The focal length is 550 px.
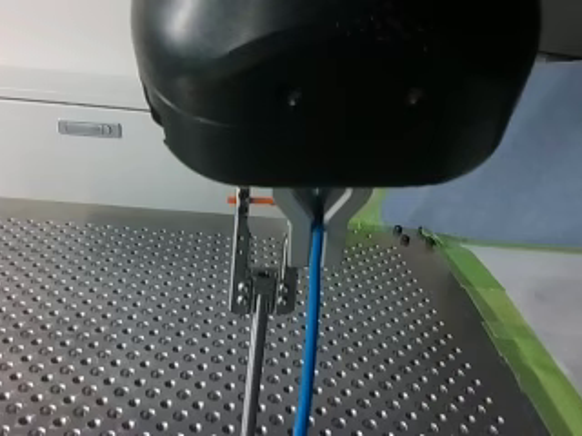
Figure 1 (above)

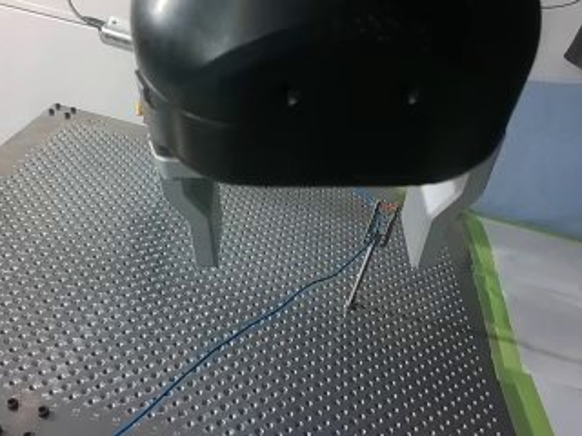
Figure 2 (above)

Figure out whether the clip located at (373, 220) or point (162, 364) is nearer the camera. point (162, 364)
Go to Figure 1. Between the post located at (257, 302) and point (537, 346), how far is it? 12.1 in
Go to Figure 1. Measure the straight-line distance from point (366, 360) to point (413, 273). 6.9 in
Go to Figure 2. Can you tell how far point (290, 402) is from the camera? 23.6 in
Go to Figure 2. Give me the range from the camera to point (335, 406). 24.0 in
